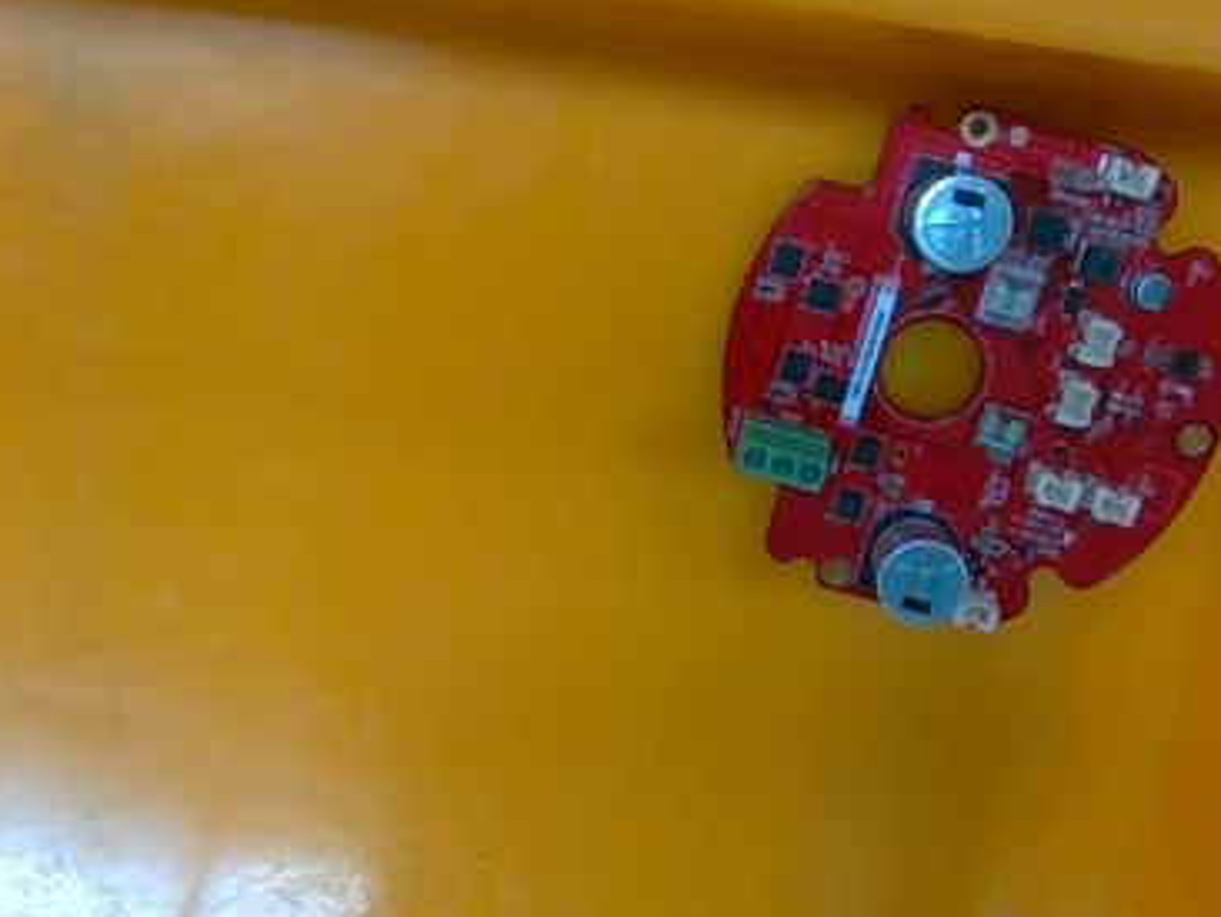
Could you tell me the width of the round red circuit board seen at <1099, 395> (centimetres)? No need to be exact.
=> approximately 9 cm
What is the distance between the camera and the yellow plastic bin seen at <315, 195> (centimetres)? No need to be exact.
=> approximately 23 cm
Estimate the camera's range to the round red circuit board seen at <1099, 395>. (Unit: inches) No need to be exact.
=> approximately 9 in
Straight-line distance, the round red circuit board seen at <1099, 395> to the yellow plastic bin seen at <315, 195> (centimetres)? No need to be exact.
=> approximately 14 cm
